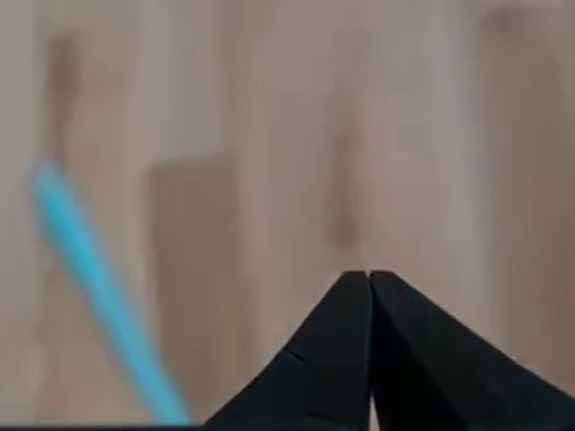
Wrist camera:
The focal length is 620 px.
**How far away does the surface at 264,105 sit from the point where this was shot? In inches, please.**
9.8 inches

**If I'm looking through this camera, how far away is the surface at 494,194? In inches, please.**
8.7 inches

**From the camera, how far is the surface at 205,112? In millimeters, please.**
255 millimeters

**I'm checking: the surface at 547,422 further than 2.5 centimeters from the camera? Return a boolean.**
true

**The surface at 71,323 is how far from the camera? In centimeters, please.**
26.0 centimeters

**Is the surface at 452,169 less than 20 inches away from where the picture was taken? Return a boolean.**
true

